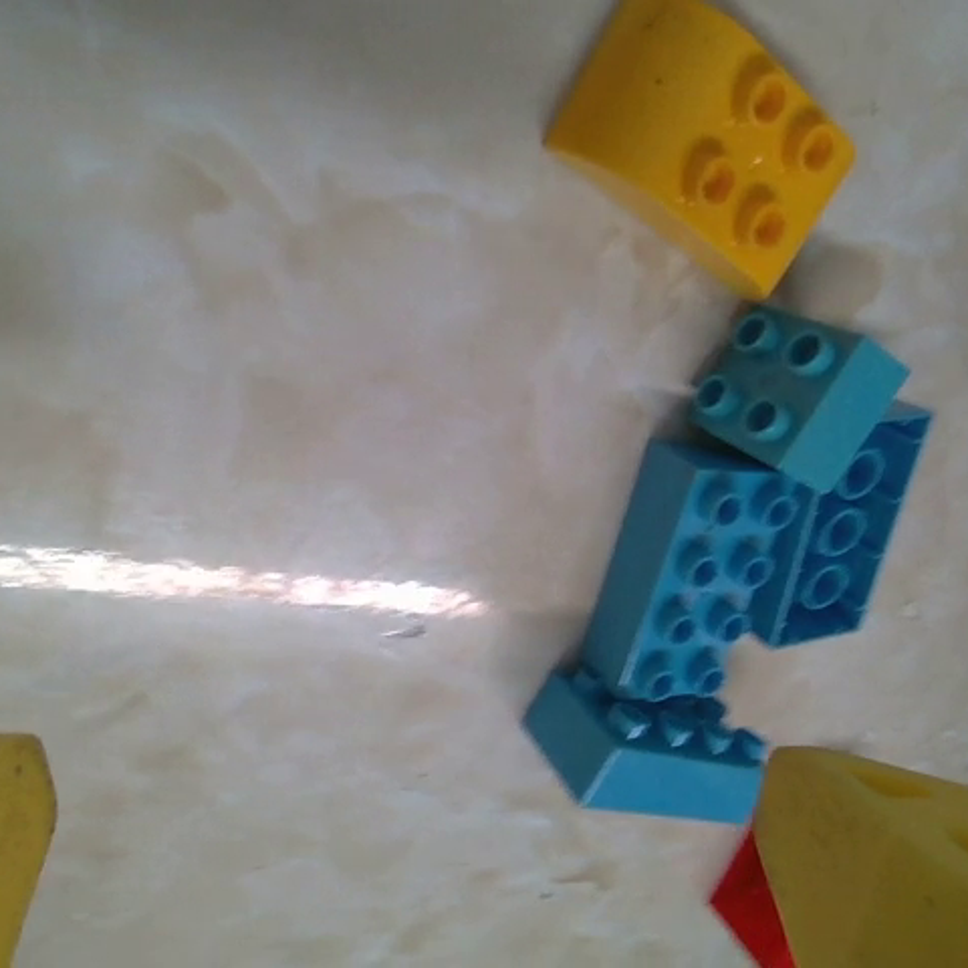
Measuring the gap starting at the yellow lego located at (684,119) and ending at the gripper, which direction would the ruler point, from the camera's view, right or left?
Left.
Suppose the blue lego located at (801,388) gets nudged to the right in the picture; would it end up more centred?
No.
Suppose the image is mirrored so that its top and bottom trade places. Is the yellow lego located at (684,119) then on the right or left side?
Right.
